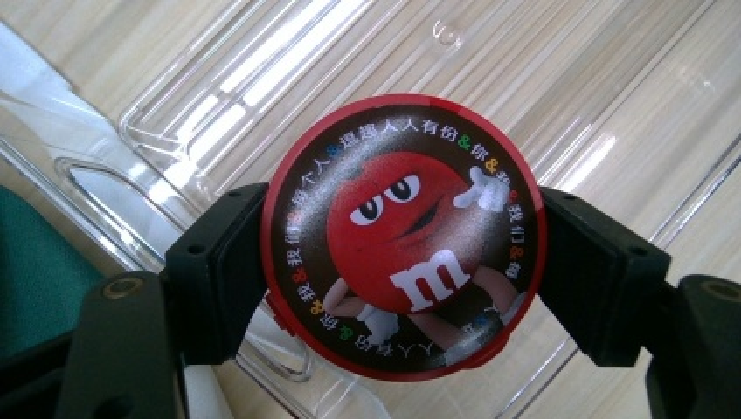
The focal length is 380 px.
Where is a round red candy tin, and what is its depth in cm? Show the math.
Location: (402, 247)
Edges: (402, 95), (402, 379)
Apparent size = 379 − 95 = 284 px
Physical size ≈ 5.6 cm
Depth = focal length × physical size ÷ apparent size = 380 × 5.6 ÷ 284 = 7.5 cm
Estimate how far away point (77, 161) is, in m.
0.155
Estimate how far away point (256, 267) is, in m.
0.083
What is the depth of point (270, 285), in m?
0.076
